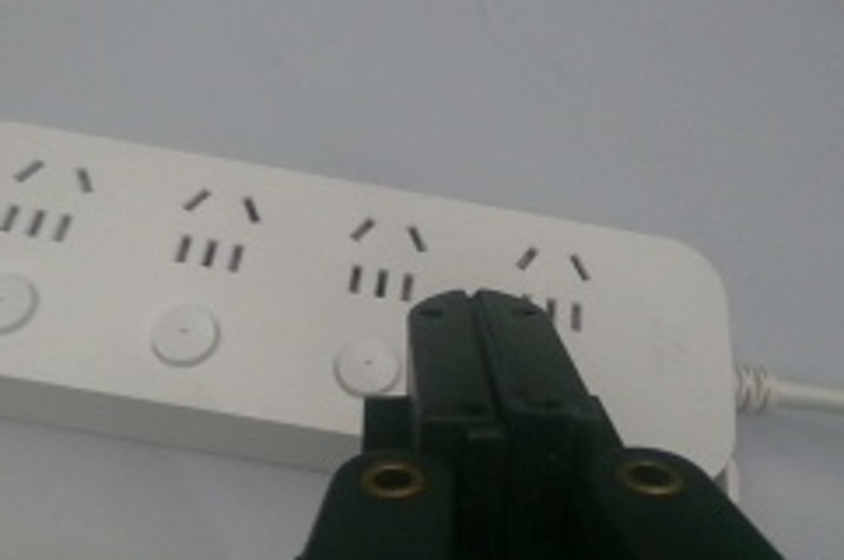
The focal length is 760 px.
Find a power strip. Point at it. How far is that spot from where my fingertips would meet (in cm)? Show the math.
Where the fingertips would meet: pixel (448, 348), depth ≈ 11.2 cm
Power strip: pixel (148, 295), depth ≈ 17.7 cm
Forward = object depth - fingertip depth = 17.7 - 11.2 = 6.5 cm
Right of the fingertips ≈ -6.4 cm
Down from the fingertips ≈ -0.8 cm
Distance = sqrt(forward^2 + right^2 + down^2) = sqrt(6.5^2 + (-6.4)^2 + (-0.8)^2) = 9.2 cm
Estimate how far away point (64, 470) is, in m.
0.188
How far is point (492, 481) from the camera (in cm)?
7.7
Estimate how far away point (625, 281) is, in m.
0.192
